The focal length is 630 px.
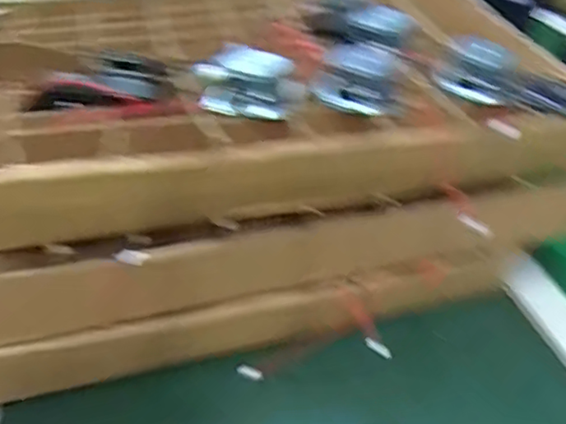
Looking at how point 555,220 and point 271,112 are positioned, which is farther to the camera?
point 555,220

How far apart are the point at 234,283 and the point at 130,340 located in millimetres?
84

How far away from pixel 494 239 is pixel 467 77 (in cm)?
12.6

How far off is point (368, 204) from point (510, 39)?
0.206 metres

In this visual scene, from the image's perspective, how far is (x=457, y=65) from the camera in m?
0.435

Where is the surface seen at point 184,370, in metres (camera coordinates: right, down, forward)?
(-0.069, 0.112, 0.451)

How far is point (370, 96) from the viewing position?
40.9cm

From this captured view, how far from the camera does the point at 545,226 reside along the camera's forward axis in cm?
48.2

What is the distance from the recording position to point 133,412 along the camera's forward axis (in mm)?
449

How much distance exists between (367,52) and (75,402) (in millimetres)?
309

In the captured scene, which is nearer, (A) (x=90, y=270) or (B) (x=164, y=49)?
(A) (x=90, y=270)

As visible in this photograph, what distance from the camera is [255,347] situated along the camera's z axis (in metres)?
0.460

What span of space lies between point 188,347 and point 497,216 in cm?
24.5

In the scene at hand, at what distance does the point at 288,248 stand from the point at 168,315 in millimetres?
99

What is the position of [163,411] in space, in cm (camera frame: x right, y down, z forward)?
(-8.5, 14.3, 45.6)

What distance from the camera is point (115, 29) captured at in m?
0.506

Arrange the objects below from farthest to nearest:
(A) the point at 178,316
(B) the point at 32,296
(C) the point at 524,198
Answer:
(C) the point at 524,198
(A) the point at 178,316
(B) the point at 32,296

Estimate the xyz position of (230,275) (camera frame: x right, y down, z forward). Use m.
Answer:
(-0.037, 0.046, 0.454)

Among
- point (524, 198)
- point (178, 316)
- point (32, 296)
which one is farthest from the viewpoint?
point (524, 198)

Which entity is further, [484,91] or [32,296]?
[484,91]

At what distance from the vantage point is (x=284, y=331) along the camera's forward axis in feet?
1.498

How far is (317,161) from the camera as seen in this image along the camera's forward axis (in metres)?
0.380

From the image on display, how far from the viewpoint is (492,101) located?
430mm
